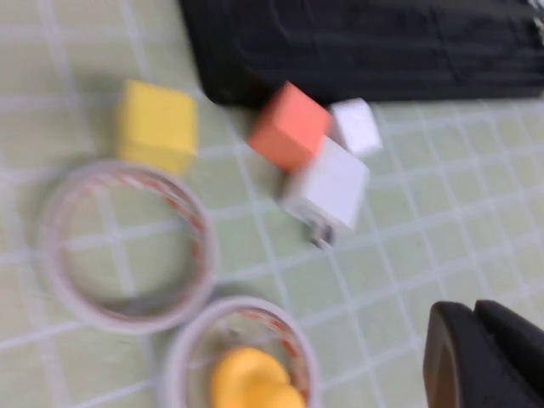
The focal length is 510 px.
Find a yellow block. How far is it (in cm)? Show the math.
Position in the image: (157, 116)
Endpoints: (149, 163), (168, 90)
Apparent span = sqrt((168 - 149)^2 + (163 - 90)^2) = 75 px
Physical span: about 4.3 cm
Depth = focal length * physical span / apparent span = 510 * 4.3 / 75 = 29.2 cm
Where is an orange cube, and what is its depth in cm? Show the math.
Position in the image: (291, 125)
Endpoints: (268, 160), (313, 100)
Apparent span = sqrt((313 - 268)^2 + (160 - 100)^2) = 75 px
Physical span: about 5.0 cm
Depth = focal length * physical span / apparent span = 510 * 5.0 / 75 = 34.0 cm
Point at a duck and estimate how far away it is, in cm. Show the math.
Position in the image: (250, 378)
Endpoints: (212, 377), (288, 377)
Apparent span = 288 - 212 = 76 px
Physical span: about 4.4 cm
Depth = focal length * physical span / apparent span = 510 * 4.4 / 76 = 29.5 cm
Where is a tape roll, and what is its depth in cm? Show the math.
Position in the image: (106, 173)
Endpoints: (41, 232), (218, 264)
Apparent span = sqrt((218 - 41)^2 + (264 - 232)^2) = 180 px
Physical span: about 9.7 cm
Depth = focal length * physical span / apparent span = 510 * 9.7 / 180 = 27.5 cm
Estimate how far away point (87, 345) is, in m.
0.27
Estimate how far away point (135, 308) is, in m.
0.29
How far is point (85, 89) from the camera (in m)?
0.31
